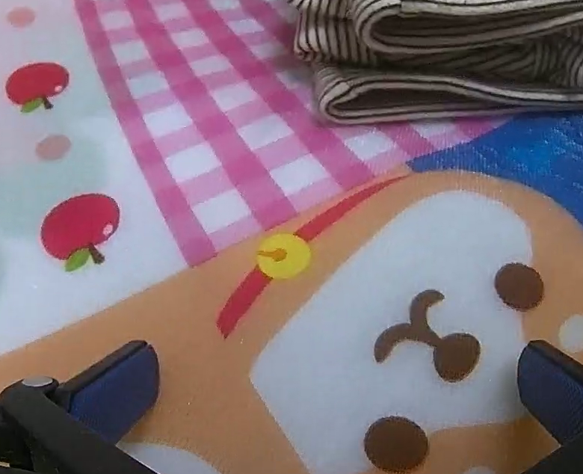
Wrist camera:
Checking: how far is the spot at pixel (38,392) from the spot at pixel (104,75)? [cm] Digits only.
16.0
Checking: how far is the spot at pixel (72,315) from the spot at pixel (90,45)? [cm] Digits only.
12.4
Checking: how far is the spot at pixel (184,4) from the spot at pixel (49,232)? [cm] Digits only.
13.7
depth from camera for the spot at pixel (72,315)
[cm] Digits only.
16.0
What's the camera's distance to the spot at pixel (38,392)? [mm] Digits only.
90
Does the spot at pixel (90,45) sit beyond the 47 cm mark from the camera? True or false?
false
